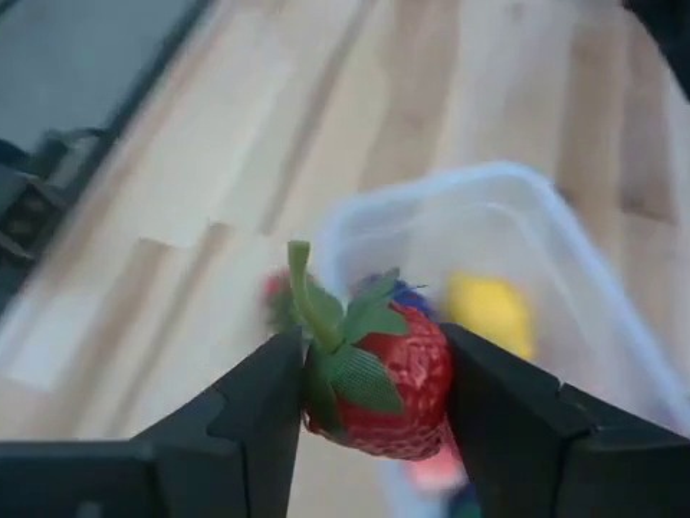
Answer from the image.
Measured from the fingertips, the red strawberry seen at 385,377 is 2.0 cm away.
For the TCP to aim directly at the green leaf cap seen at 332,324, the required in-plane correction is 0.9 cm left and 0.8 cm up.
